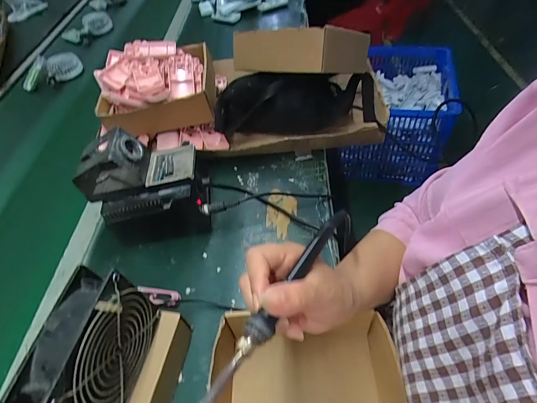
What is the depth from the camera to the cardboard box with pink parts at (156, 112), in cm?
66.7
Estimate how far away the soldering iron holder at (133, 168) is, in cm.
47.9
